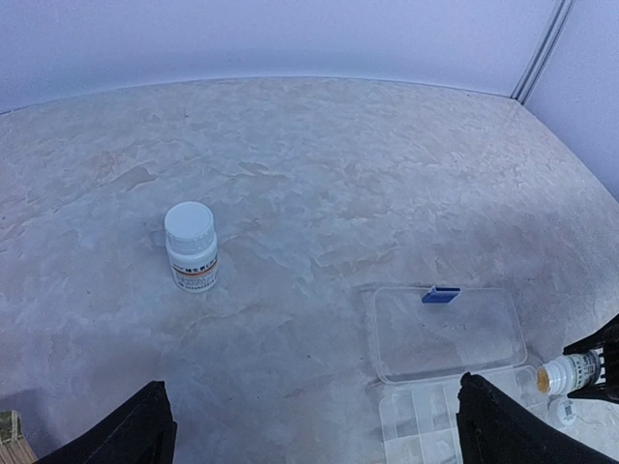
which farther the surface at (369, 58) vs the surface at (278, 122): The surface at (369, 58).
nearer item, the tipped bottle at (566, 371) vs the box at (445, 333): The tipped bottle.
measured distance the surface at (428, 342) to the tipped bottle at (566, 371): 4.1 inches.
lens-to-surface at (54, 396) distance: 6.0 inches.
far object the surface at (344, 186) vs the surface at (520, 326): The surface at (344, 186).
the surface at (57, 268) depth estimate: 8.2 inches.
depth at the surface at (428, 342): 9.0 inches.
